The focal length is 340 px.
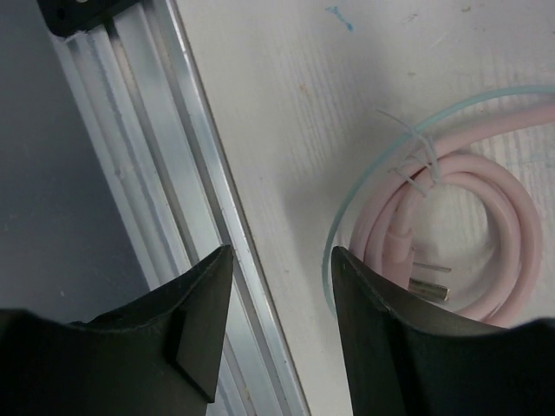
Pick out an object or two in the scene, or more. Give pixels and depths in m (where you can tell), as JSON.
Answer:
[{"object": "metal rail", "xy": [165, 130], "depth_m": 0.204}, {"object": "coiled pink cable", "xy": [486, 171]}]

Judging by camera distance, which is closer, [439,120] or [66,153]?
[439,120]

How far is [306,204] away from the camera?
0.189m

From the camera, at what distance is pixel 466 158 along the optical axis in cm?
15.1

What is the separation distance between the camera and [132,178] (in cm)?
22.1

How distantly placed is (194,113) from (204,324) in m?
0.136

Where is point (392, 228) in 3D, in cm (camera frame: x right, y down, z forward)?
(5.2, 0.7, 16.4)

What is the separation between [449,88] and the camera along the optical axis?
151 millimetres

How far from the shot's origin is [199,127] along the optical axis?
0.197m

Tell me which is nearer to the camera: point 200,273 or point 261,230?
point 200,273

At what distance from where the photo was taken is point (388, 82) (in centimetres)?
15.9

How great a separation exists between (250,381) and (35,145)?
0.743 feet

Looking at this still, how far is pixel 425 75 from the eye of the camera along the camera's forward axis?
0.153m

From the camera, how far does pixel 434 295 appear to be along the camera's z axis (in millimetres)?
176

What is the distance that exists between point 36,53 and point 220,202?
157 mm

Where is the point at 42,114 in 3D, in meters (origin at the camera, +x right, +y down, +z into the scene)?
(-0.166, -0.068, 0.231)

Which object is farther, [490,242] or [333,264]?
[490,242]

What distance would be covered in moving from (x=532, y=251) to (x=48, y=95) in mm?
298
